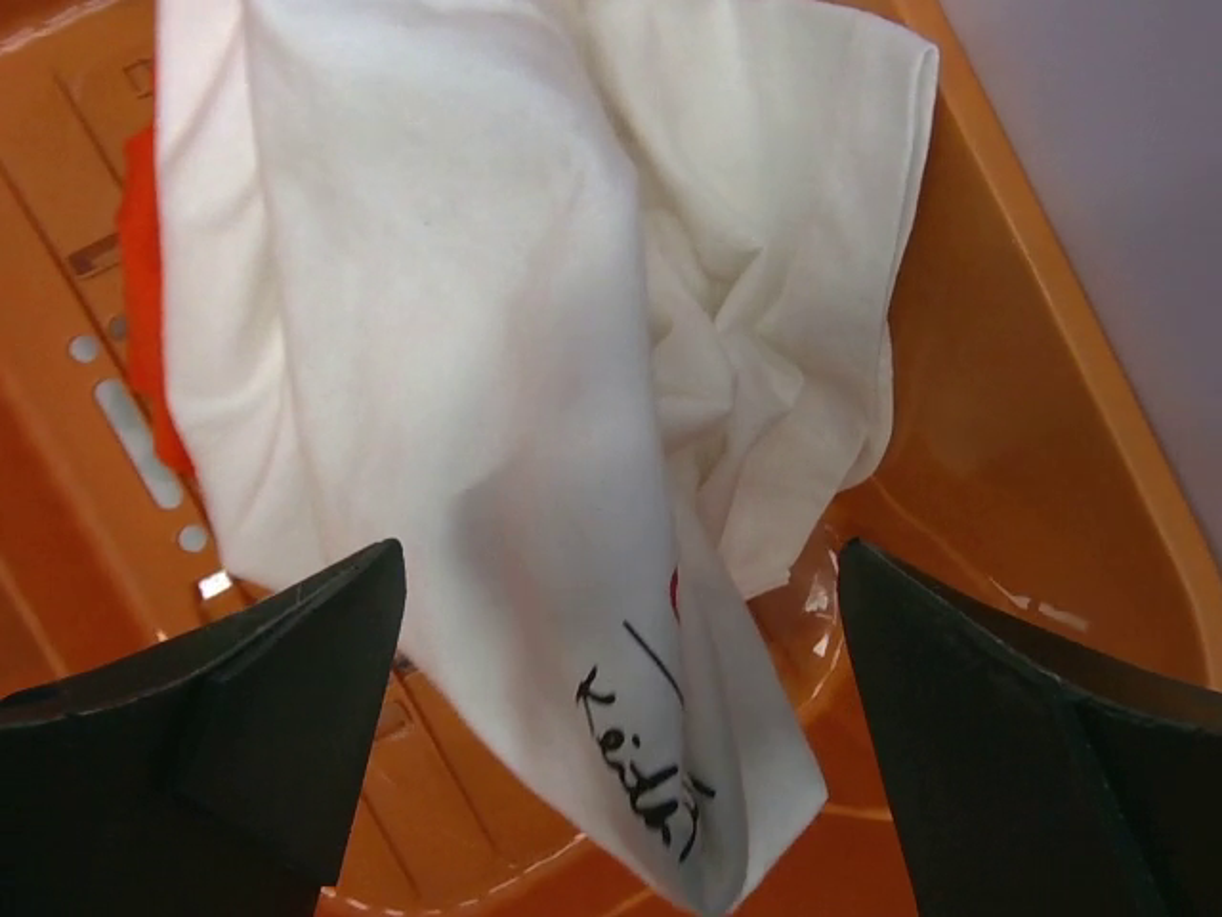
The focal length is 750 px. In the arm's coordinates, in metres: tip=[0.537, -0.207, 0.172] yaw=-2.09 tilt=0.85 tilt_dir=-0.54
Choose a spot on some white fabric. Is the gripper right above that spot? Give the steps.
White fabric: at (440, 310)
Spot straight below the gripper: (619, 560)
Gap right in the picture ≈ -0.042 m
Gap up in the picture ≈ 0.055 m
Picture right, in the arm's axes = (cos(yaw), sin(yaw)) = (cos(-2.09), sin(-2.09)) = (-0.496, -0.868)
Picture up, in the arm's axes = (-sin(yaw), cos(yaw)) = (0.868, -0.496)
Move = gap right × picture right + gap up × picture up = -0.042 × (-0.496, -0.868) + 0.055 × (0.868, -0.496) = (0.069, 0.009) m
Goal = tip + move = (0.537, -0.207) + (0.069, 0.009) = (0.606, -0.198) m
Distance to move = √(0.069² + 0.009²) = 0.070 m
Lined up (within 0.02 m)? 0.070 ≥ 0.02, so no
